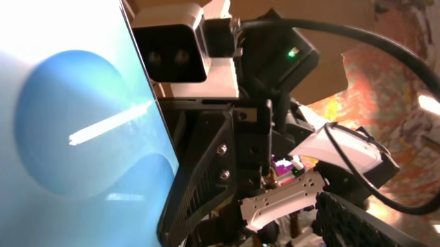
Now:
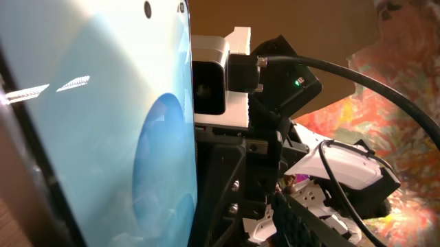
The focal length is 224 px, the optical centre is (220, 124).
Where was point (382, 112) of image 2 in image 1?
[364, 112]
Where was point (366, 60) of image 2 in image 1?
[353, 60]
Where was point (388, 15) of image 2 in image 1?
[377, 17]
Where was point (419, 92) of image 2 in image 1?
[398, 94]
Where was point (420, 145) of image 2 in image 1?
[395, 143]
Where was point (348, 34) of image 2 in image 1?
hidden
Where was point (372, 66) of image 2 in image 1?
[358, 67]
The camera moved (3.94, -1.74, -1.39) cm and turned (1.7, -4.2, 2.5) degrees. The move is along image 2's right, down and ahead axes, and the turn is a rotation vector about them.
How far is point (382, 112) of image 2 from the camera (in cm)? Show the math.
Same point in image 1: (364, 112)
Lens distortion: small
Without the rotation = (364, 112) rotated by (-1.7, 4.2, -2.5) degrees = (388, 111)
Parallax in x = 388 - 382 = 6 px, too small to triangulate
Estimated depth ≈ 234.6 cm
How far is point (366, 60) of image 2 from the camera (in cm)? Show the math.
Same point in image 1: (353, 60)
Lens distortion: small
Without the rotation = (353, 60) rotated by (-1.7, 4.2, -2.5) degrees = (372, 58)
Parallax in x = 372 - 366 = 6 px, too small to triangulate
Estimated depth ≈ 222.2 cm
